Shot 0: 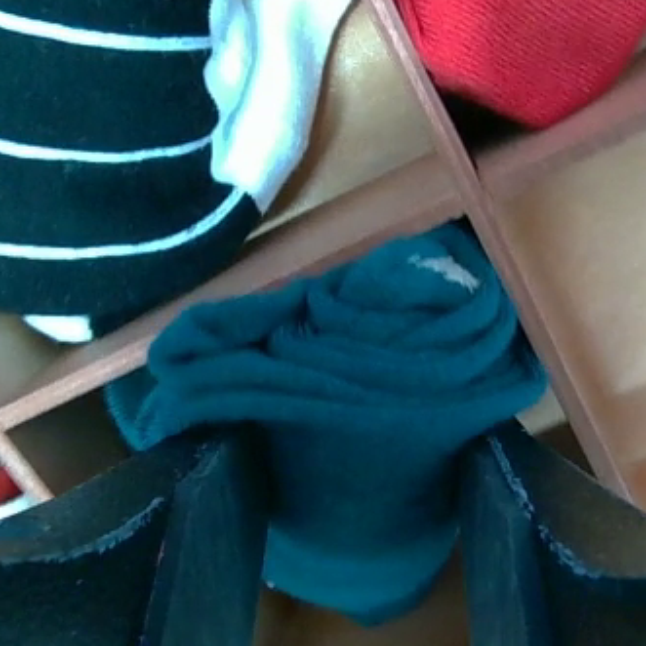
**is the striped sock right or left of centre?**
left

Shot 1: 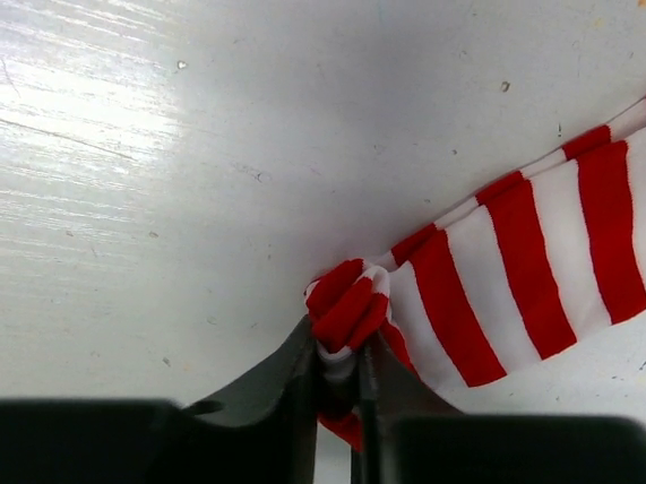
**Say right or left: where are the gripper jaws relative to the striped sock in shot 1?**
left

